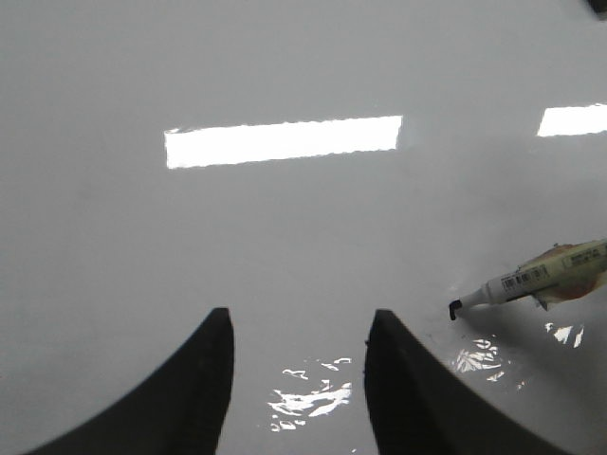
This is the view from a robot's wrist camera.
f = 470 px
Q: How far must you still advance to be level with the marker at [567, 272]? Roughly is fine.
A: 10 centimeters.
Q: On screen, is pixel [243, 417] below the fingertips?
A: Yes.
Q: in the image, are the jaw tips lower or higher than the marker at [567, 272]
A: The jaw tips are lower in the image.
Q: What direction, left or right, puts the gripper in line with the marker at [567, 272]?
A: Right for the marker at [567, 272].
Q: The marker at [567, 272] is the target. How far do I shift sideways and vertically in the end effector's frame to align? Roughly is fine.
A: It's 12 centimeters right and 3 centimeters down in the gripper's frame.
